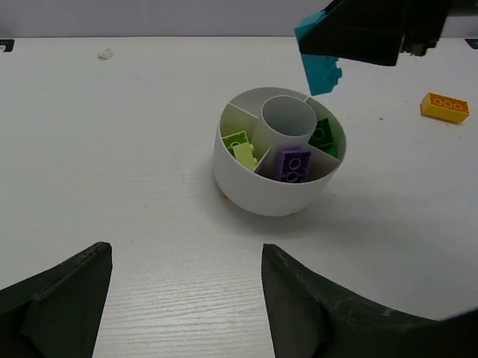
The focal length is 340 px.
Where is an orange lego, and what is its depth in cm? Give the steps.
Location: (435, 106)
Edge pixels: (442, 119), (447, 97)
Size in pixels = sqrt((447 - 442)^2 + (119 - 97)^2) = 23 px
Real size ≈ 3.8 cm
Depth = focal length * real size / size in pixels = 340 * 3.8 / 23 = 56.2 cm
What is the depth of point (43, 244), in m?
0.40
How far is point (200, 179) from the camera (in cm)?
46.3
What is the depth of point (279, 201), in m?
0.38
